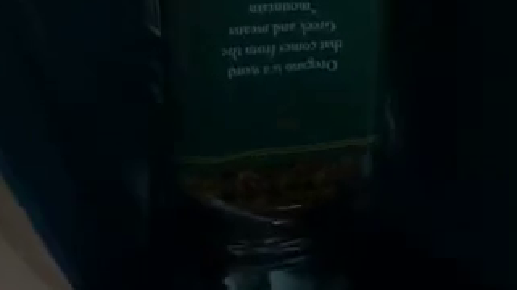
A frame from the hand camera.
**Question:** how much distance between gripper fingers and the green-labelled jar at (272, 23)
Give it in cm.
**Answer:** 4.4 cm

